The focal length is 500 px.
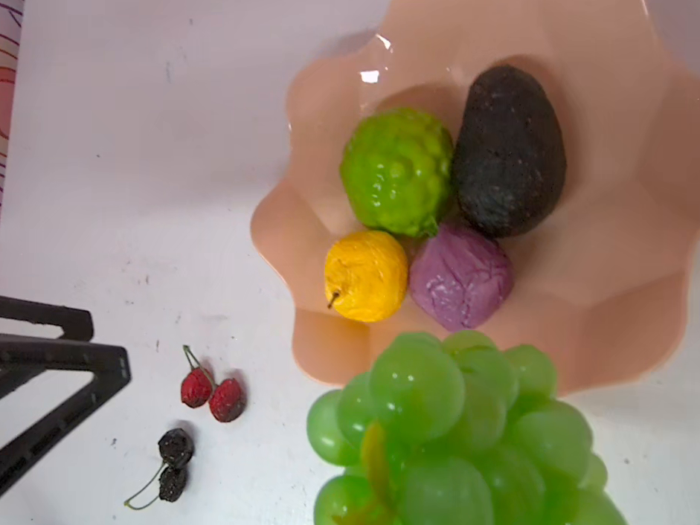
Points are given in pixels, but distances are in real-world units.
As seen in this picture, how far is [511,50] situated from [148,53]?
0.382m

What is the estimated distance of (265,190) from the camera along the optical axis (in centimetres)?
42.5

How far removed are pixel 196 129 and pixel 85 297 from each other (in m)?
0.216

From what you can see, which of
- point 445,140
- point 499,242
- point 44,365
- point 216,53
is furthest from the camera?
point 216,53

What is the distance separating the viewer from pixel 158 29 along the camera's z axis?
1.703 feet

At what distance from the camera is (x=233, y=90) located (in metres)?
0.458

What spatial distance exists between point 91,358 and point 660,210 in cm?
26.9

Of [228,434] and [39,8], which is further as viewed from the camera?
[39,8]

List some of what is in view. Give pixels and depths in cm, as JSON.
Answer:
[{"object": "scalloped peach-pink bowl", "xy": [635, 197], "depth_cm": 28.2}]

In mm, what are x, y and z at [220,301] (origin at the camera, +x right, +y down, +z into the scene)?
(-117, 33, 430)

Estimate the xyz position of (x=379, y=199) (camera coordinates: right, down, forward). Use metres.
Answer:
(0.015, -0.034, 0.299)

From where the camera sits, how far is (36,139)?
60.3cm

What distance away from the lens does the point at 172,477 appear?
403 millimetres

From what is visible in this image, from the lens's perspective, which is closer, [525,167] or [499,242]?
[525,167]

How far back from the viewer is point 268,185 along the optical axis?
424 mm

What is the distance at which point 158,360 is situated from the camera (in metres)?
0.453

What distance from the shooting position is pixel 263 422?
1.289 ft

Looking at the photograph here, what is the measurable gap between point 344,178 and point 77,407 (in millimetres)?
198
